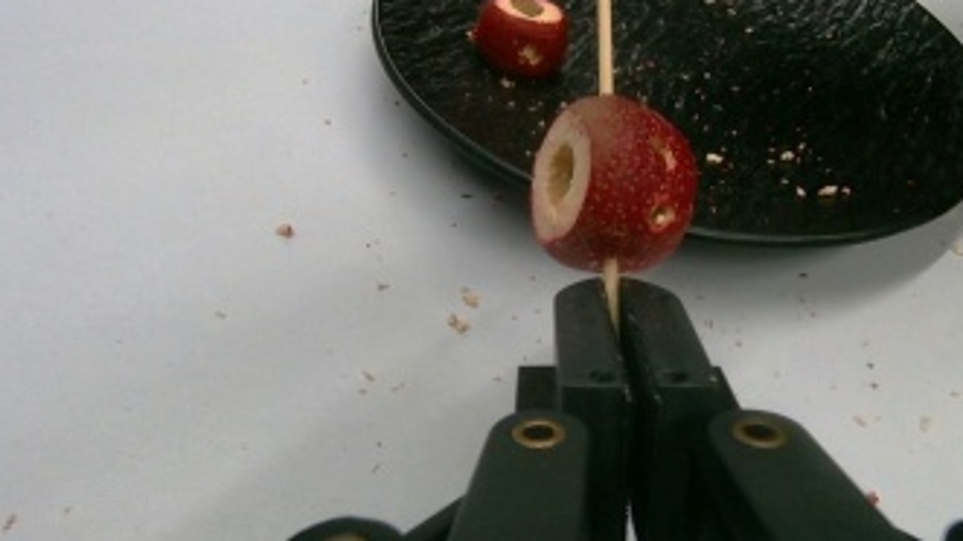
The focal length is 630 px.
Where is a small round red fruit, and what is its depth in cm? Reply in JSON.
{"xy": [612, 190], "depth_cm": 8.4}
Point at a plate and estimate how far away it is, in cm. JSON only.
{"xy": [818, 85], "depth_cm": 22.5}
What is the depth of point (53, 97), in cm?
19.1
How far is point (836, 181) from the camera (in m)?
0.18
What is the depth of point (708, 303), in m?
0.17
